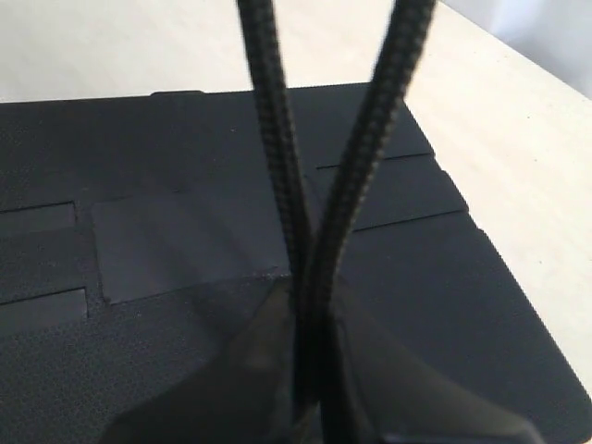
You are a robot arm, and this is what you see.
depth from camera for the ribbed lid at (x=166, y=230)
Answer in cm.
18.3 cm
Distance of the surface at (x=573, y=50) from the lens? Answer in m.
0.412 m
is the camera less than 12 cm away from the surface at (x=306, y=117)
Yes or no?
No
